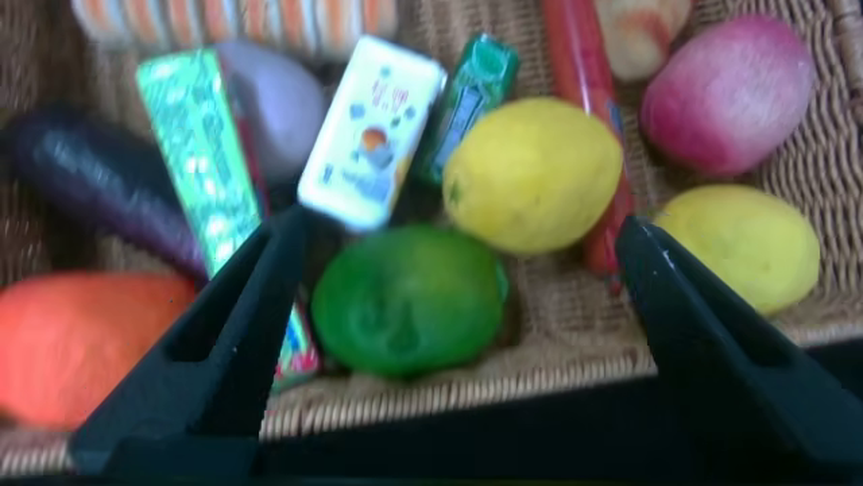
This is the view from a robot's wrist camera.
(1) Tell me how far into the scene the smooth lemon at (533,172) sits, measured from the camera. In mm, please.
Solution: Close to 168 millimetres.
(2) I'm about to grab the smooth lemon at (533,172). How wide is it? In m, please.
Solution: About 0.07 metres, judging by the image.
